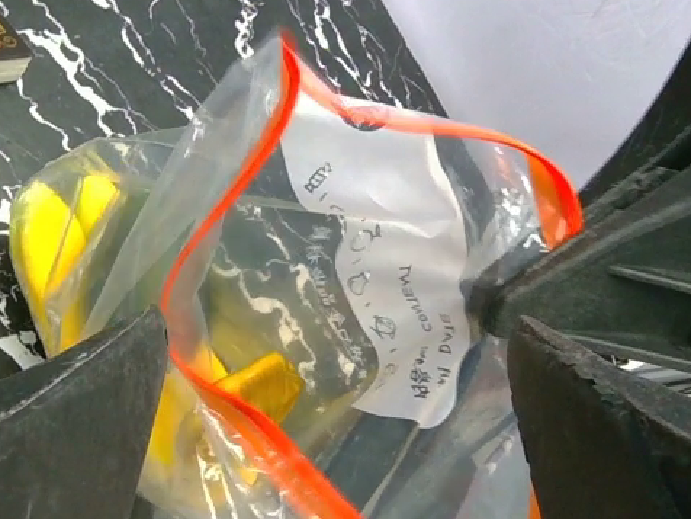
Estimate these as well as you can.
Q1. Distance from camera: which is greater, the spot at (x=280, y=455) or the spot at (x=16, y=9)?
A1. the spot at (x=16, y=9)

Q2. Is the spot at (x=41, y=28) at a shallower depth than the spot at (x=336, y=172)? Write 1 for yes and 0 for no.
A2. 0

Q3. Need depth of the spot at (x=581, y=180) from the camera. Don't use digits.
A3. seventy-one centimetres

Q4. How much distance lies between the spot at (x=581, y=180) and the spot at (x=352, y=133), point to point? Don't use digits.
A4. sixty-one centimetres

